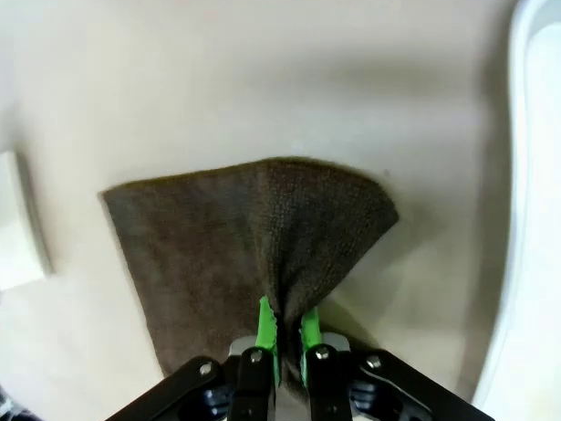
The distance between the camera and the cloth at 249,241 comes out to 163 millimeters.
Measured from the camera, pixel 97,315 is 224 millimeters away.
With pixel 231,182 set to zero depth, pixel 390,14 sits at -40 millimeters.
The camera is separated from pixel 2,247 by 198 millimeters.
